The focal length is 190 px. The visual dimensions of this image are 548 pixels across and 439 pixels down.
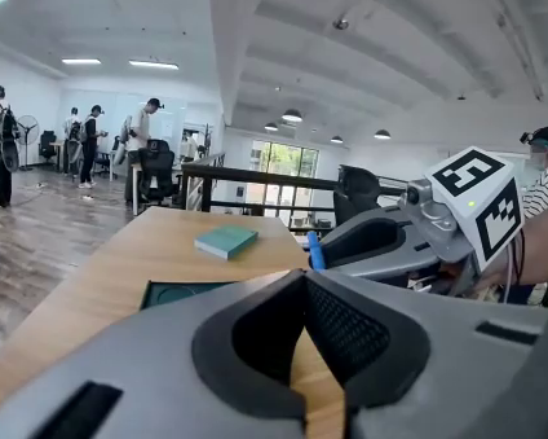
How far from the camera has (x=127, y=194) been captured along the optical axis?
8.972 feet

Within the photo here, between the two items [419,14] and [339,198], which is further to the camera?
[419,14]

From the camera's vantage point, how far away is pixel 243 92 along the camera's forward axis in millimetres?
5215

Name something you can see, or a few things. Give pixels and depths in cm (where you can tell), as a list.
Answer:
- dark green open box [186,294]
- teal lid [225,238]: 80.9 cm

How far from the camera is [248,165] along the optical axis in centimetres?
572.3

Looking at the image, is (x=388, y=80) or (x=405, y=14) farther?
(x=388, y=80)

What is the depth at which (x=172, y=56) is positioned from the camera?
3.788 m

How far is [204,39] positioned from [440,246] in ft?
17.655

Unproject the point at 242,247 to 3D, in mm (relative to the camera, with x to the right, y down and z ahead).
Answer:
(-127, 116, 800)

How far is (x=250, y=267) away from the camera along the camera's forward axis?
2.295 ft

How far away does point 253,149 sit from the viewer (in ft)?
18.518

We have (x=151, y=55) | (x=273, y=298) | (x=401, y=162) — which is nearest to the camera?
(x=273, y=298)

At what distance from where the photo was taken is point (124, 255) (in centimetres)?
60.7

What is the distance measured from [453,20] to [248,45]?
4.204 m

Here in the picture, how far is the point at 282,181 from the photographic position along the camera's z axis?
137.3 cm

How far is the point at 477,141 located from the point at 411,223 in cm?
641.0

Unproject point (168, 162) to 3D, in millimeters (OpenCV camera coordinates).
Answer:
(-1409, -696, 2375)

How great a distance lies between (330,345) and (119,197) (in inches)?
167.11
